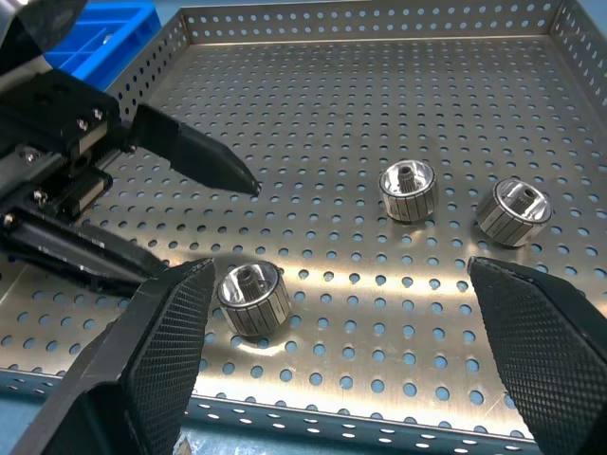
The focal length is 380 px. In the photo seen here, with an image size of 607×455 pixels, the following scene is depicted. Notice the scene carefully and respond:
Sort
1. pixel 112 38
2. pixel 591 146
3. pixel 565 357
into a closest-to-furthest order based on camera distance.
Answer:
pixel 565 357
pixel 591 146
pixel 112 38

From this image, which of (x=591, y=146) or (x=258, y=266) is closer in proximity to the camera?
(x=258, y=266)

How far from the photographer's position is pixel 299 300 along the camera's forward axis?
0.224m

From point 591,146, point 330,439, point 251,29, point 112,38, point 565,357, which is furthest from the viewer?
point 251,29

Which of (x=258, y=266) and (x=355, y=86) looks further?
(x=355, y=86)

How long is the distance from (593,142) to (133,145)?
0.343 m

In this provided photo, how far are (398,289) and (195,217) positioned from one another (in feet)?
0.500

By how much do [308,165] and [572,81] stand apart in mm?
273

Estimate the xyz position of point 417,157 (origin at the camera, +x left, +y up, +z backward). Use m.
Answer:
(-0.098, 0.054, -0.300)

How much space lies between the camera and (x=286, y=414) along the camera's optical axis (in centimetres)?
18.6

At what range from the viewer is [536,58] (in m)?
0.382

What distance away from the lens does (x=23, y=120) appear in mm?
141

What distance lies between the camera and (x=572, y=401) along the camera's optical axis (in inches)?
2.57

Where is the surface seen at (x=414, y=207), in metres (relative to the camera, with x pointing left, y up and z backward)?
(-0.078, 0.012, -0.247)

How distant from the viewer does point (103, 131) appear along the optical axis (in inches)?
6.78

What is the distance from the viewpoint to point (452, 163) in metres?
0.292

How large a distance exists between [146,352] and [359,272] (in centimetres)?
18.2

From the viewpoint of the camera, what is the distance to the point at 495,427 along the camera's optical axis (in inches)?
6.74

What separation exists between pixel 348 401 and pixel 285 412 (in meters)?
0.032

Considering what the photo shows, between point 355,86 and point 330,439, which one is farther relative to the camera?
point 355,86

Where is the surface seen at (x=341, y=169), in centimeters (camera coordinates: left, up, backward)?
(-3.6, 4.5, -30.1)

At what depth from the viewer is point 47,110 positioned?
148 mm

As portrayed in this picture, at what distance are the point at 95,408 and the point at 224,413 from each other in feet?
0.504
